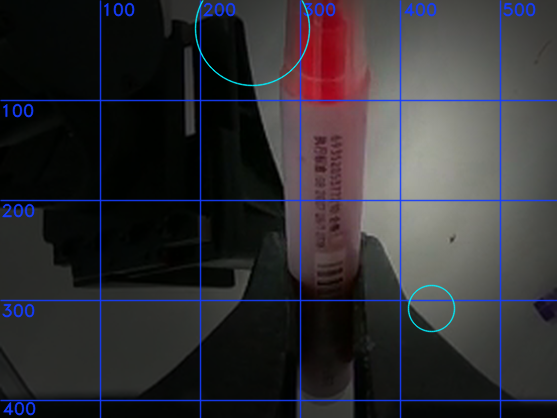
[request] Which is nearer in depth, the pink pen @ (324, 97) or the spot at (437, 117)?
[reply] pink pen @ (324, 97)
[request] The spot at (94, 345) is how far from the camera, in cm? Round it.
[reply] 43
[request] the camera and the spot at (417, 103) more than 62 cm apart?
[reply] No
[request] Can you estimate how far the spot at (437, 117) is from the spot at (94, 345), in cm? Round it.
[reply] 22
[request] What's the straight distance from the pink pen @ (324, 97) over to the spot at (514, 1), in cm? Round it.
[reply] 31
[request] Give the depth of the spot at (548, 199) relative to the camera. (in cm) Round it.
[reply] 33
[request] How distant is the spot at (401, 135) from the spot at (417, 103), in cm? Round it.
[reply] 2
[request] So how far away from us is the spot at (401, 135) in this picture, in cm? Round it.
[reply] 38
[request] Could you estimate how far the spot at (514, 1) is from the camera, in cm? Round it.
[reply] 37
